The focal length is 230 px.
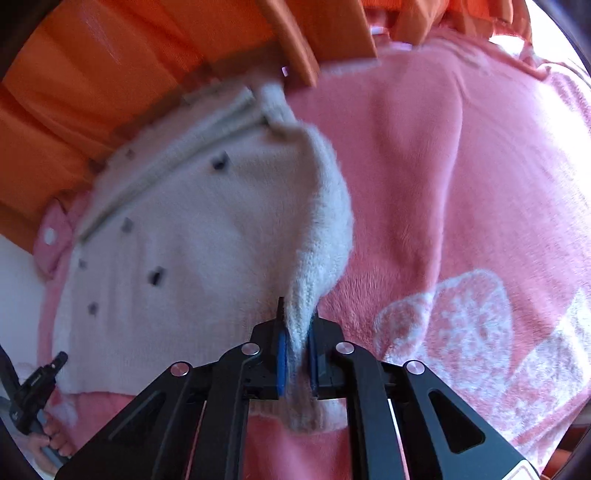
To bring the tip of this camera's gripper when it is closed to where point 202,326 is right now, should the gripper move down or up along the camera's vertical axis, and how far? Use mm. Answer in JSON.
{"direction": "down", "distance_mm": 32}

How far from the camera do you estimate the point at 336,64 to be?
28.8 centimetres

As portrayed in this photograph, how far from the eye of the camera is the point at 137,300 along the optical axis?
0.204 m

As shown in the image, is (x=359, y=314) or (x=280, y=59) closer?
(x=359, y=314)

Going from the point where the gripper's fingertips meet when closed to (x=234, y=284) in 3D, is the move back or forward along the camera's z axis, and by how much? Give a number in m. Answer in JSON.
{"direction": "forward", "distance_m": 0.044}

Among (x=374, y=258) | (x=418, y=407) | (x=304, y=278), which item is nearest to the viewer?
(x=418, y=407)

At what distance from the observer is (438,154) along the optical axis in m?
0.162

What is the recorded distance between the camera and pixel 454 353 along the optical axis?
105mm

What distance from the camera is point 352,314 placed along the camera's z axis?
138 mm

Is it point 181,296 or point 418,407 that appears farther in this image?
point 181,296

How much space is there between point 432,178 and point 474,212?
0.044 meters

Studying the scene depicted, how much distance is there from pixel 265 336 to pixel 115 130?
1.776ft

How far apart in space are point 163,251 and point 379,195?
0.722ft

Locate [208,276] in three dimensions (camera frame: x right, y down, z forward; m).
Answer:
(-0.074, 0.027, 0.184)

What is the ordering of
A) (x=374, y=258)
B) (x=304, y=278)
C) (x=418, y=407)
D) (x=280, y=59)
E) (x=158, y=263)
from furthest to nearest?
(x=280, y=59), (x=158, y=263), (x=374, y=258), (x=304, y=278), (x=418, y=407)

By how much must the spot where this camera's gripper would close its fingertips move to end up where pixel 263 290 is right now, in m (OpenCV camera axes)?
(-0.024, -0.003, 0.036)

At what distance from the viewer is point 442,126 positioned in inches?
6.79

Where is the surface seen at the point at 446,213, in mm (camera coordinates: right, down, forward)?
(113, -23, 142)

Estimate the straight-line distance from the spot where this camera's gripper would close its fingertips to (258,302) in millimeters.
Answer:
44

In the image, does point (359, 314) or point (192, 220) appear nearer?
point (359, 314)

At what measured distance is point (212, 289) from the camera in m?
0.177

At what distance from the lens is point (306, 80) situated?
26.5cm

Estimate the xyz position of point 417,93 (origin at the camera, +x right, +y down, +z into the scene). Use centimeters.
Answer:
(15.1, -18.5, 20.2)

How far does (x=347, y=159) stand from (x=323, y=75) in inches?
8.12

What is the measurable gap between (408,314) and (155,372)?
222 mm

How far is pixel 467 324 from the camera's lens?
0.353 feet

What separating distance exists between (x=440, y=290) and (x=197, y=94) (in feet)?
1.602
